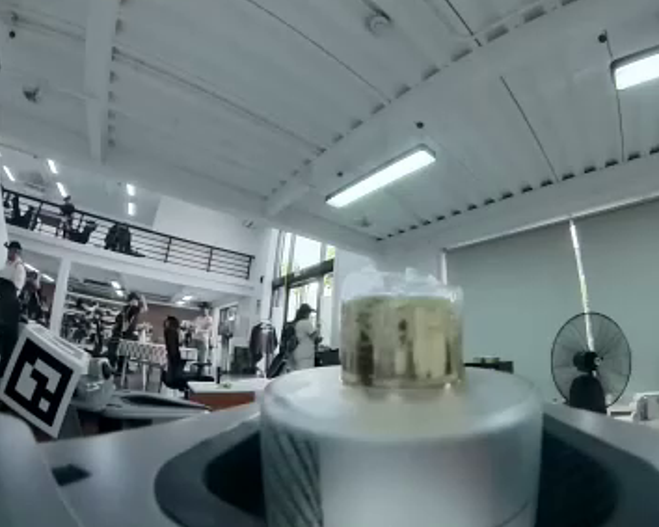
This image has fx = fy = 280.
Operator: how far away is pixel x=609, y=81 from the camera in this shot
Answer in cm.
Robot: The estimated depth of pixel x=609, y=81 from the camera is 110 centimetres.
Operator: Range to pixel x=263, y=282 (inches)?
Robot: Pixel x=263, y=282 lies at roughly 310 inches from the camera.
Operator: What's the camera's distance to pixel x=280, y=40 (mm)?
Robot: In camera coordinates, pixel x=280, y=40 has a depth of 1507 millimetres.
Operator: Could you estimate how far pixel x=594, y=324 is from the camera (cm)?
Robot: Looking through the camera, pixel x=594, y=324 is about 155 centimetres away.
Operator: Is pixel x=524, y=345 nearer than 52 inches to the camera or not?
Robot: no
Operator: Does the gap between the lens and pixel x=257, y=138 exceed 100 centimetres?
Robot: yes
